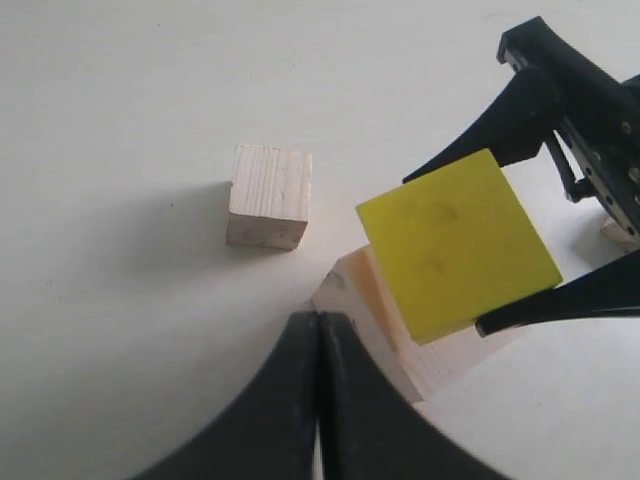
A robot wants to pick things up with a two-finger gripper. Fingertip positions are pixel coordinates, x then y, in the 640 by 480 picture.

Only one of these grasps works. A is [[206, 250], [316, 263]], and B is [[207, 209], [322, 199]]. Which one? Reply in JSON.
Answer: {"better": "B", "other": "blocked"}

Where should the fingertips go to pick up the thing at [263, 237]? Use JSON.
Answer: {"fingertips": [[213, 197], [318, 209]]}

